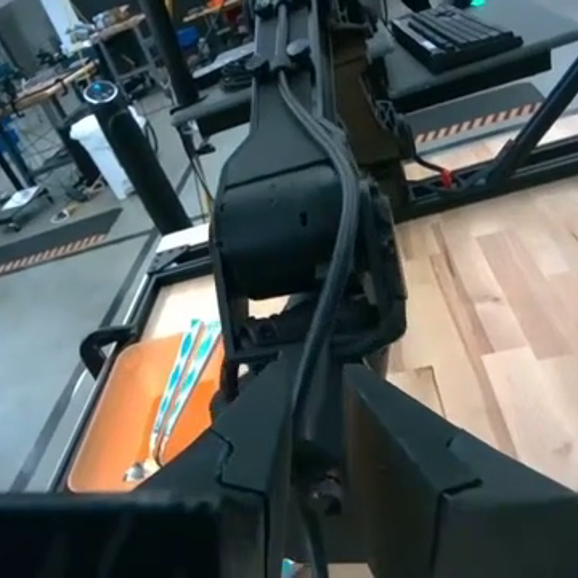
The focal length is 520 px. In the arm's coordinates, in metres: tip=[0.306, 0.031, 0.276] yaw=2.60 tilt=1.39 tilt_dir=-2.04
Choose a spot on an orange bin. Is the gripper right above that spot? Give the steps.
Orange bin: pixel (113, 447)
Spot straight below the gripper: below the image
Offset right in the image ≈ -0.252 m
Offset up in the image ≈ 0.257 m
Image right, in the arm's axes = (cos(yaw), sin(yaw)) = (cos(2.60), sin(2.60)) = (-0.857, 0.516)
Image up, in the arm's axes = (-sin(yaw), cos(yaw)) = (-0.516, -0.857)
Move = offset right × image right + offset up × image up = -0.252 × (-0.857, 0.516) + 0.257 × (-0.516, -0.857) = (0.083, -0.350) m
Goal = tip + move = (0.306, 0.031) + (0.083, -0.350) = (0.389, -0.319) m
Distance to move = √(0.083² + (-0.350)²) = 0.360 m
Lined up (within 0.02 m)? 0.360 ≥ 0.02, so no
